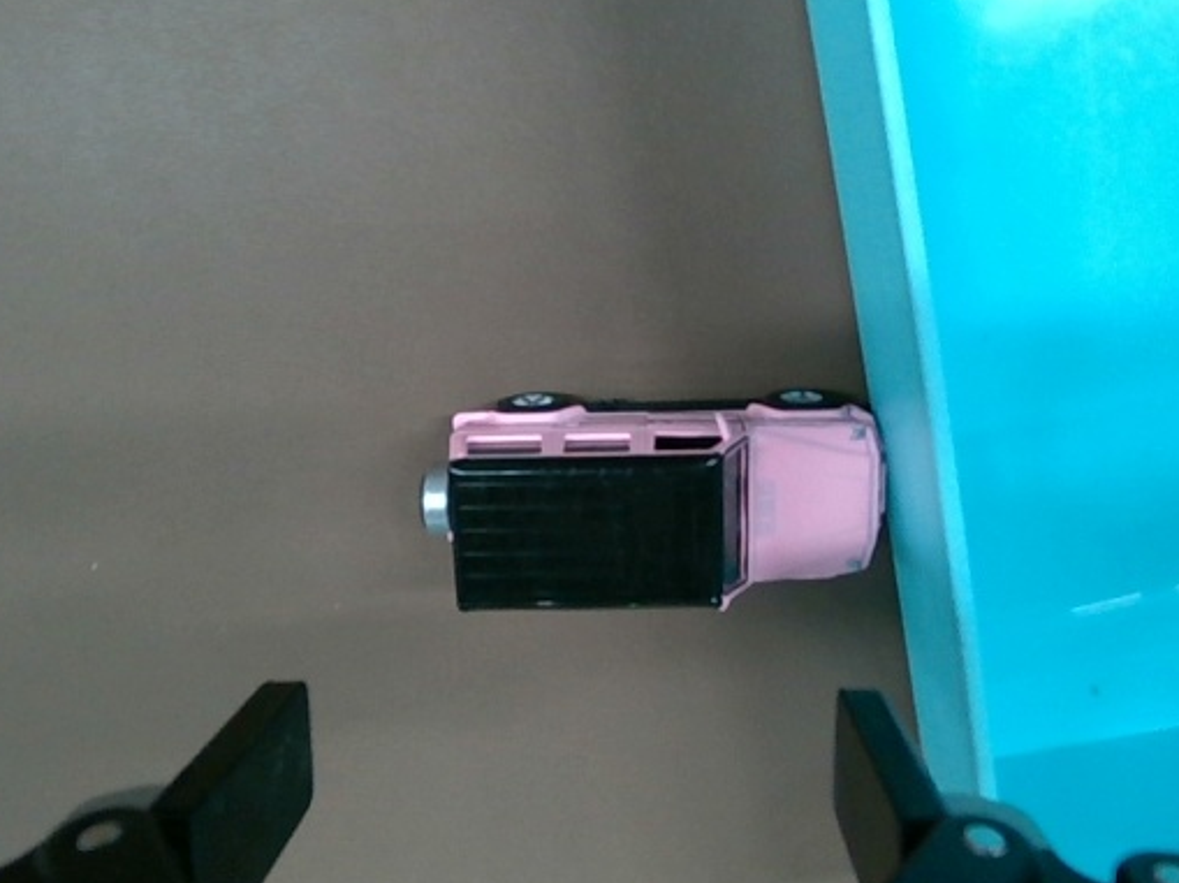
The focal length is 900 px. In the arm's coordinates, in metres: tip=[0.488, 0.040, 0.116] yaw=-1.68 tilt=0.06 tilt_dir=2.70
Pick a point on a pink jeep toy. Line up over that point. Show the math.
Pink jeep toy: pixel (570, 504)
Going straight down, the gripper lands at: (602, 555)
Offset right in the image ≈ -0.009 m
Offset up in the image ≈ 0.015 m
Image right, in the arm's axes = (cos(yaw), sin(yaw)) = (cos(-1.68), sin(-1.68)) = (-0.109, -0.994)
Image up, in the arm's axes = (-sin(yaw), cos(yaw)) = (0.994, -0.109)
Move = offset right × image right + offset up × image up = -0.009 × (-0.109, -0.994) + 0.015 × (0.994, -0.109) = (0.016, 0.007) m
New position = tip + move = (0.488, 0.040) + (0.016, 0.007) = (0.504, 0.047) m
Length of the move = √(0.016² + 0.007²) = 0.017 m
Lined up already (within 0.02 m)? 0.017 < 0.02, so yes
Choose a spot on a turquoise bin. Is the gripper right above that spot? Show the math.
Turquoise bin: pixel (1094, 28)
Going straight down, the gripper lands at: (602, 555)
Offset right in the image ≈ 0.142 m
Offset up in the image ≈ 0.140 m
Image right, in the arm's axes = (cos(yaw), sin(yaw)) = (cos(-1.68), sin(-1.68)) = (-0.109, -0.994)
Image up, in the arm's axes = (-sin(yaw), cos(yaw)) = (0.994, -0.109)
Move = offset right × image right + offset up × image up = 0.142 × (-0.109, -0.994) + 0.140 × (0.994, -0.109) = (0.124, -0.156) m
New position = tip + move = (0.488, 0.040) + (0.124, -0.156) = (0.612, -0.116) m
Length of the move = √(0.124² + (-0.156)²) = 0.199 m
Lined up (within 0.02 m)? 0.199 ≥ 0.02, so no
